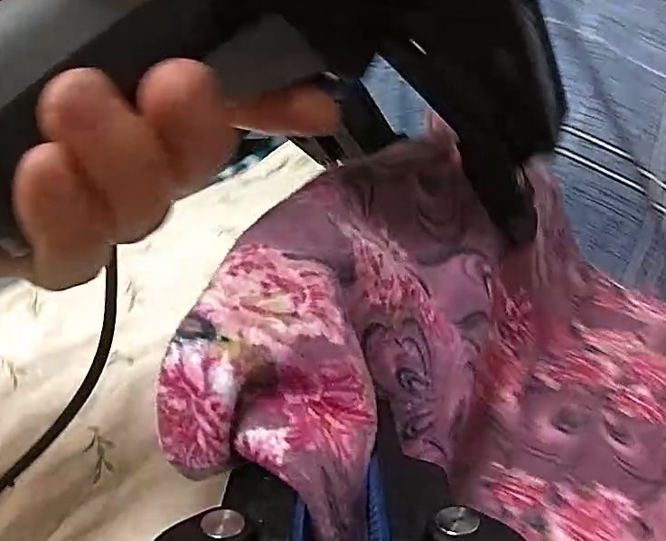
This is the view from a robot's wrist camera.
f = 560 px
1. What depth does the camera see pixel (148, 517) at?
~0.199m.
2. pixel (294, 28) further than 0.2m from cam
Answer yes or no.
No.
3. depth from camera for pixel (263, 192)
~0.391m.
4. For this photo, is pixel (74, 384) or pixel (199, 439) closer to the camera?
Pixel (199, 439).
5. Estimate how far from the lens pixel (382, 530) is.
~0.081m.
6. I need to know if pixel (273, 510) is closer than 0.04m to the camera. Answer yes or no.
No.
